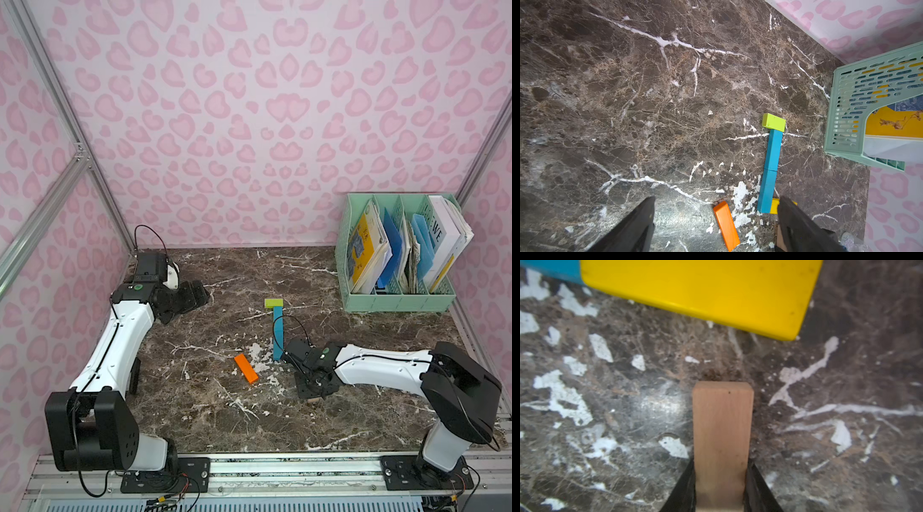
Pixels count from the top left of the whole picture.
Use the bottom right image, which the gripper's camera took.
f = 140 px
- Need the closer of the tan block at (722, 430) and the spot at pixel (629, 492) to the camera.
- the tan block at (722, 430)
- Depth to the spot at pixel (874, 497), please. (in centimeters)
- approximately 10.2 centimeters
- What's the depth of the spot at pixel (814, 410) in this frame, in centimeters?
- approximately 8.5 centimeters
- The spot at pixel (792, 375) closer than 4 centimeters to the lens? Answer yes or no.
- no
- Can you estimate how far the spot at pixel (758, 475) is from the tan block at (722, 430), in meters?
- approximately 0.032 meters
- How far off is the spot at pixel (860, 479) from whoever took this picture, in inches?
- approximately 3.9 inches
